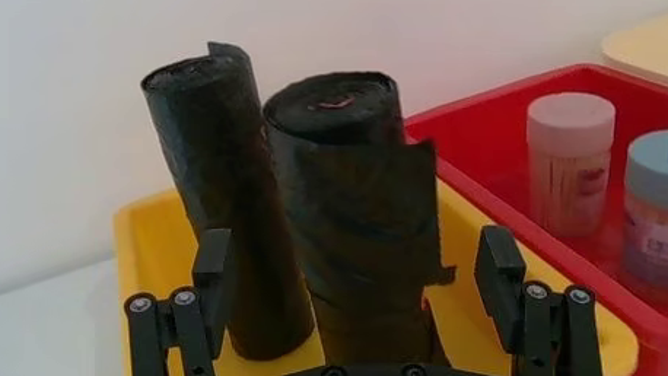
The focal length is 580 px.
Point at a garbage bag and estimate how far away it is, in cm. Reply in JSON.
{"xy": [359, 223], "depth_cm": 18.0}
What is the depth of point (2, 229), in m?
0.412
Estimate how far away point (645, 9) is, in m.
0.539
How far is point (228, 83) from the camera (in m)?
0.240
